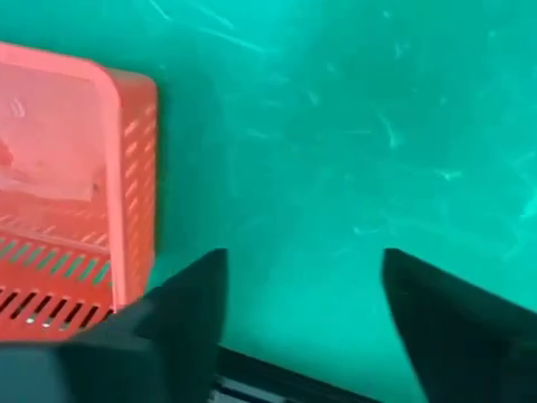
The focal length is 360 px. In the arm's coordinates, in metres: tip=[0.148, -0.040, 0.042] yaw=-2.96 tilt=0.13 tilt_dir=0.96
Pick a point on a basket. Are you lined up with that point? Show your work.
Basket: pixel (34, 121)
Where the gripper would land: (306, 196)
Error right in the picture ~ -0.121 m
Error up in the picture ~ 0.030 m
Picture right, in the arm's axes = (cos(yaw), sin(yaw)) = (cos(-2.96), sin(-2.96)) = (-0.984, -0.181)
Picture up, in the arm's axes = (-sin(yaw), cos(yaw)) = (0.181, -0.984)
Move = error right * picture right + error up * picture up = -0.121 * (-0.984, -0.181) + 0.030 * (0.181, -0.984) = (0.124, -0.008) m
Target = tip + move = (0.148, -0.040) + (0.124, -0.008) = (0.272, -0.048) m
Distance to move = sqrt(0.124**2 + (-0.008)**2) = 0.124 m
Lined up (within 0.02 m)? 0.124 >= 0.02, so no
